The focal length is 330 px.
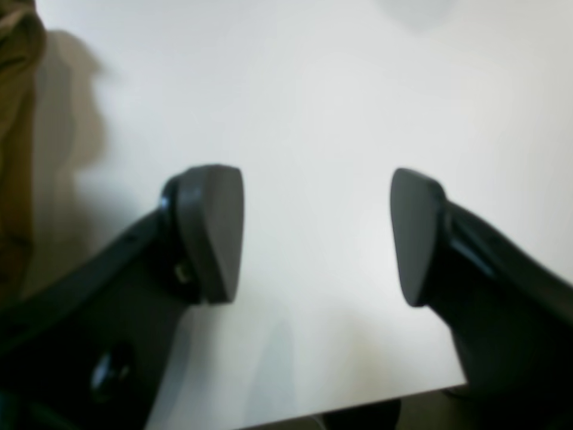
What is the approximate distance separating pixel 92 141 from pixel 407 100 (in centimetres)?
18.7

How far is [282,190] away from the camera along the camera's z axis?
0.187 meters

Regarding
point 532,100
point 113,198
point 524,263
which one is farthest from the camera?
point 532,100

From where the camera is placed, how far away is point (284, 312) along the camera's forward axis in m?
0.175

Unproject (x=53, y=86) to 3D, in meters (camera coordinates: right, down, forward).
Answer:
(-0.117, -0.065, 0.176)

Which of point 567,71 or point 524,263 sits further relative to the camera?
point 567,71

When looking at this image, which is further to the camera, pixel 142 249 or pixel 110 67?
pixel 110 67

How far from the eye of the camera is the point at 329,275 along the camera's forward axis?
0.600 ft

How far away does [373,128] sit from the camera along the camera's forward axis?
20.4cm

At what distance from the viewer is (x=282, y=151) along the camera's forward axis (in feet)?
0.627

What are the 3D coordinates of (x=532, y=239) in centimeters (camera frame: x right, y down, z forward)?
(17.1, 1.7, 21.2)

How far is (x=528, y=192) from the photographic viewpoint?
0.218 metres

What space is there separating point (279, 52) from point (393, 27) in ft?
0.286

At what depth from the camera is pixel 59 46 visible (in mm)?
180

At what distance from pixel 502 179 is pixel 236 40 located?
7.79 inches

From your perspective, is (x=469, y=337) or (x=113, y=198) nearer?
(x=469, y=337)

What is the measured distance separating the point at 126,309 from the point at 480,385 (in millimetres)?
78

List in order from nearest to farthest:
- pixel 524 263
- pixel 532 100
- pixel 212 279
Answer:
pixel 524 263, pixel 212 279, pixel 532 100

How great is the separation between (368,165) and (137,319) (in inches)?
6.25

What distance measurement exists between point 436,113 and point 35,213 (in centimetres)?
23.6

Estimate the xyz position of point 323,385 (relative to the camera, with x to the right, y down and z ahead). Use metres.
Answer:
(0.020, 0.090, 0.171)

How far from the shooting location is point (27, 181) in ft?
0.544

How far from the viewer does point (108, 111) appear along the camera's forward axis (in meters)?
0.178
